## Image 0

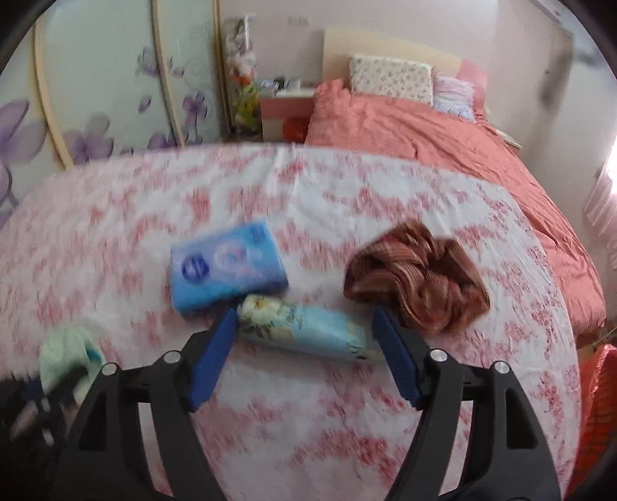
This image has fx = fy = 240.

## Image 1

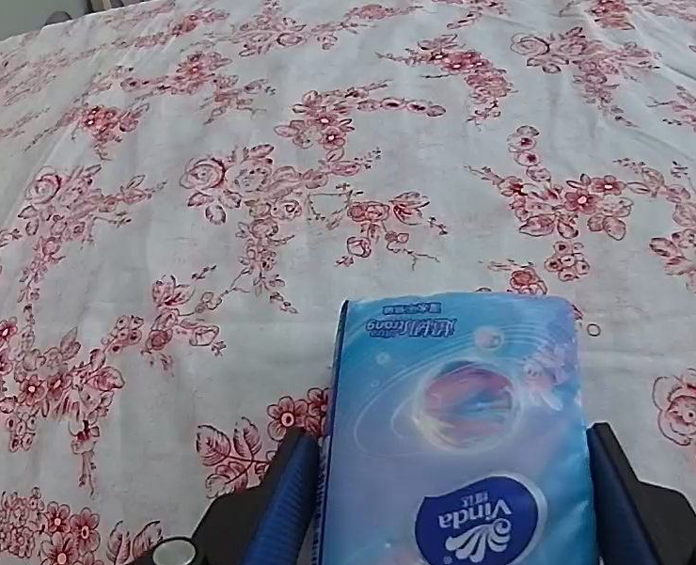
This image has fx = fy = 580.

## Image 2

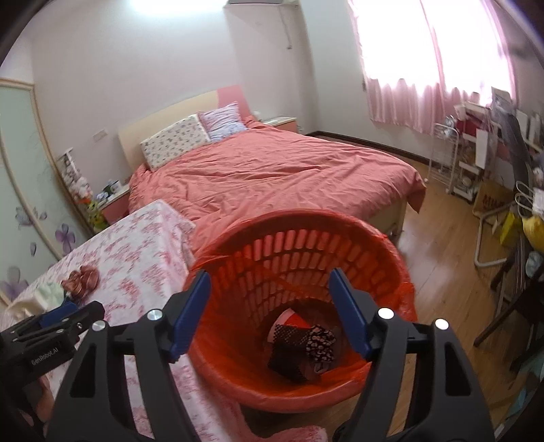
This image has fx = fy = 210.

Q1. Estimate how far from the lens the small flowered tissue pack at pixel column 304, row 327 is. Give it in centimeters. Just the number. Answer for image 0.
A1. 11.5

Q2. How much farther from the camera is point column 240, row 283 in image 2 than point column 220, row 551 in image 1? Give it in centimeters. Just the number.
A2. 25.7

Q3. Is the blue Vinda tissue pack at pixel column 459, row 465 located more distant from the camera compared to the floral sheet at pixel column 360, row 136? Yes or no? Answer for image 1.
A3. no

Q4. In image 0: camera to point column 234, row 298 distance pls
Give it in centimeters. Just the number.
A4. 13.2

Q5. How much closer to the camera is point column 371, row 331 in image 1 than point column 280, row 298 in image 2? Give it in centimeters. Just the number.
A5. 29.3

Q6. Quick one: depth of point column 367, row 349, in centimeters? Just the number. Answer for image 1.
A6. 12.0

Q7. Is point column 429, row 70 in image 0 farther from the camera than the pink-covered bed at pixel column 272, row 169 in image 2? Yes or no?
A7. yes

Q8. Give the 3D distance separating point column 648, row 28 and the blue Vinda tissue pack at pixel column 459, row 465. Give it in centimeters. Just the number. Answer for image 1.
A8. 24.9

